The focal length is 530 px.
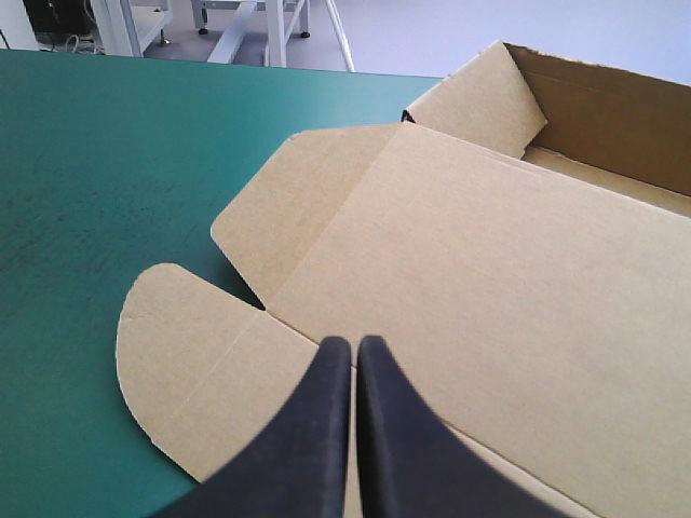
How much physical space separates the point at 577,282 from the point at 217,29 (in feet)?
7.609

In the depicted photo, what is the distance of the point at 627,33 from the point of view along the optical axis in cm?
238.6

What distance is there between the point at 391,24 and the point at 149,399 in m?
2.360

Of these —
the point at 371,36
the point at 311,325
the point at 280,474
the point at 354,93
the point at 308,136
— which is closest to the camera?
the point at 280,474

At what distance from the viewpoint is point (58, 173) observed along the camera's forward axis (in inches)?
20.17

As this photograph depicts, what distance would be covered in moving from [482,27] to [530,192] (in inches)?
90.71

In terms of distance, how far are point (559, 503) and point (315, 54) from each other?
2.164 meters

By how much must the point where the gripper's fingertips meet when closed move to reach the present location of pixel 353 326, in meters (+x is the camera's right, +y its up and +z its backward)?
(0.004, -0.026, -0.211)

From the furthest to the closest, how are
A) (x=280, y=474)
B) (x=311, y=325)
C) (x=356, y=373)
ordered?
(x=311, y=325) > (x=356, y=373) > (x=280, y=474)

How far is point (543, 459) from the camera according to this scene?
0.278m

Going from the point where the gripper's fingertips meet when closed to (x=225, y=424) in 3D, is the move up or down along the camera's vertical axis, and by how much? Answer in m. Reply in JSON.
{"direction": "down", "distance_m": 0.078}

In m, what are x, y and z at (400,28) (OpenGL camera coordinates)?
(0.247, 0.915, -2.387)

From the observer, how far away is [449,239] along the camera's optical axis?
0.351 meters

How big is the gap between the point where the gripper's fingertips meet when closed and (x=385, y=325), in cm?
21.0

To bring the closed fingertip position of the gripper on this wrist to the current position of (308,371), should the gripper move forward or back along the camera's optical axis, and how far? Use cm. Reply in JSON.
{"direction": "back", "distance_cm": 2.2}

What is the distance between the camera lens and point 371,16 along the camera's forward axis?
2476 mm

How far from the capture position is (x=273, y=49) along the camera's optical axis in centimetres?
189.9

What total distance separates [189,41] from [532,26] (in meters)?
1.517

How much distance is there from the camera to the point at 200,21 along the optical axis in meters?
2.320

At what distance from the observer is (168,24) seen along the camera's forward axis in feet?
7.752

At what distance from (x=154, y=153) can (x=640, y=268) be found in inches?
17.41

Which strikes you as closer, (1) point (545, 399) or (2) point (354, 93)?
(1) point (545, 399)

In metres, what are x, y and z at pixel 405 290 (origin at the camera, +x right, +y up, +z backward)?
(0.039, -0.036, -0.339)

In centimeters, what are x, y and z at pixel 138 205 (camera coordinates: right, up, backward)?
(-18.4, 2.5, -47.8)

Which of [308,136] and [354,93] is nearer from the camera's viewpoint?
[308,136]

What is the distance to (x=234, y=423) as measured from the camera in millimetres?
310
